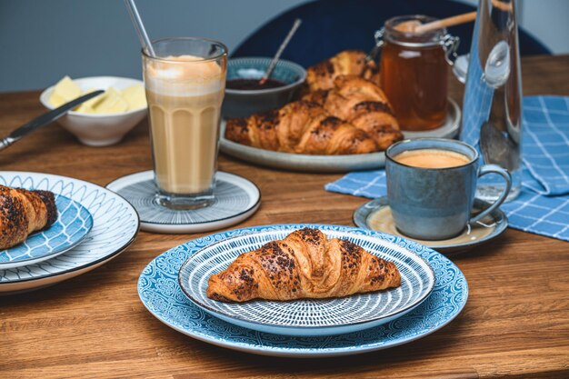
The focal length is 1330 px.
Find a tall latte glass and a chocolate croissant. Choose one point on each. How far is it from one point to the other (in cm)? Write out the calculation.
Tall latte glass: at (184, 116), depth ≈ 128.7 cm
Chocolate croissant: at (303, 270), depth ≈ 107.1 cm
Difference across the image ≈ 17.5 cm
Depth difference = 128.7 - 107.1 = 21.6 cm
Straight-line distance = sqrt(difference across the image^2 + depth difference^2) = sqrt(17.5^2 + 21.6^2) = 27.8 cm
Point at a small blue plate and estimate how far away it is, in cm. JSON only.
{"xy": [299, 347], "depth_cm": 102.1}
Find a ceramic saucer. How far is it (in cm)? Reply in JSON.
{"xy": [457, 244], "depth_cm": 119.0}
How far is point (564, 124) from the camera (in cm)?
158.7
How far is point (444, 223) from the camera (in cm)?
121.3
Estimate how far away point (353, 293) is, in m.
1.084
